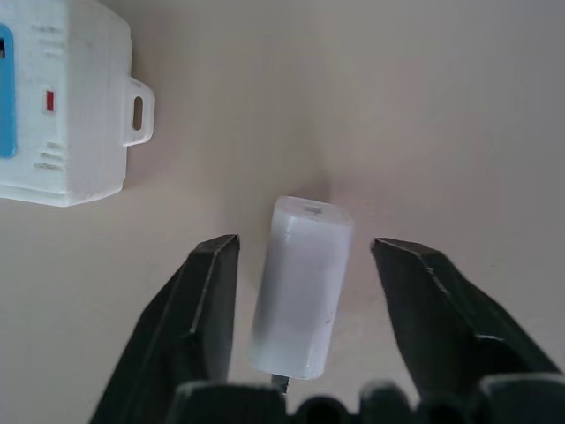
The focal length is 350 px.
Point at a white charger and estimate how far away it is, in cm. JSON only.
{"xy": [300, 284], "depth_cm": 10.3}
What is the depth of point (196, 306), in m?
0.065
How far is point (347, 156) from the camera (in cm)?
13.1
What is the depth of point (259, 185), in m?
0.134
